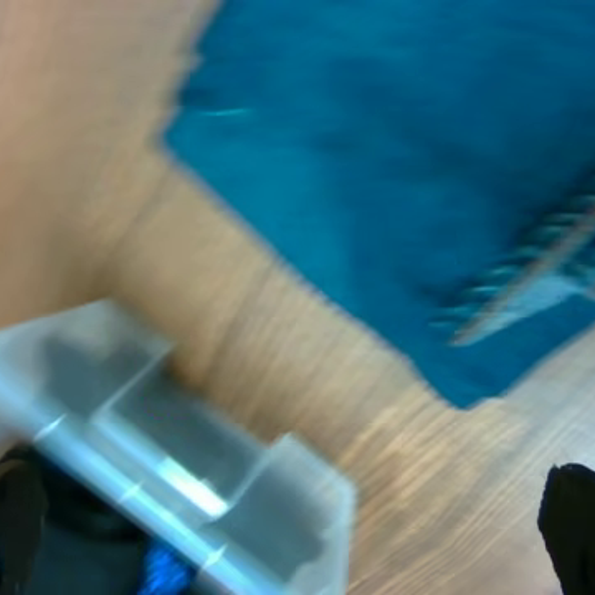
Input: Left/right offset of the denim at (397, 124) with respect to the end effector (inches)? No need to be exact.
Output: It comes to 2 inches to the right.
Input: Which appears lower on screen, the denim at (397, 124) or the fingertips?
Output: In the picture, the fingertips appear lower than the denim at (397, 124).
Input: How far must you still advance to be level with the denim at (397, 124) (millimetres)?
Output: Around 183 millimetres to go.
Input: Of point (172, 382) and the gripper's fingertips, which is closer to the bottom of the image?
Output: The gripper's fingertips are nearer the bottom of the image than point (172, 382).
